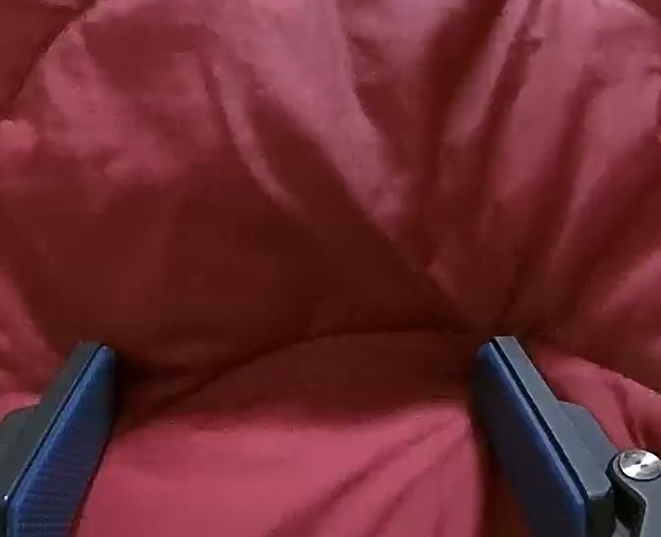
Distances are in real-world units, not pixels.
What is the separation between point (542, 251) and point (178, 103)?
7.7 centimetres

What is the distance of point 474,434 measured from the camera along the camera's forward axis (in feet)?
0.35

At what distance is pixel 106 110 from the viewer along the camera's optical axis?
0.12 metres

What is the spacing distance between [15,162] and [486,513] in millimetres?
122

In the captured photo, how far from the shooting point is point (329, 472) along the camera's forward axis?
0.329ft

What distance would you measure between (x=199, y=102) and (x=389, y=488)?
0.08 meters

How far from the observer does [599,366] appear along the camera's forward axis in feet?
0.34

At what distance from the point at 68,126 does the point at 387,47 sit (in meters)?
0.07

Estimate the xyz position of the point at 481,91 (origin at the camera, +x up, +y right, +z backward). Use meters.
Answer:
(0.034, 0.030, -0.113)

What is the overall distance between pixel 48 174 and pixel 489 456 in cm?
10.6

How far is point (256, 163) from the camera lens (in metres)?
0.11

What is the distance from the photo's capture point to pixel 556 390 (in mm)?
104

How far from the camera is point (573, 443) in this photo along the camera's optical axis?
8.3 cm

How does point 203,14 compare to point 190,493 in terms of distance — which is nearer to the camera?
point 190,493

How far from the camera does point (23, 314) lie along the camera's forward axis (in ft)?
0.39

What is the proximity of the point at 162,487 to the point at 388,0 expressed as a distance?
0.355 ft

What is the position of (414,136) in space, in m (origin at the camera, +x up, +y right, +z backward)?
(0.025, 0.016, -0.112)

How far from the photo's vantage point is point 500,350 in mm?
105

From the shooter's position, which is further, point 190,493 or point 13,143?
point 13,143

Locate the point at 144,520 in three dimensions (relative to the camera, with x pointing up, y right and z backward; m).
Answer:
(-0.045, -0.031, -0.095)
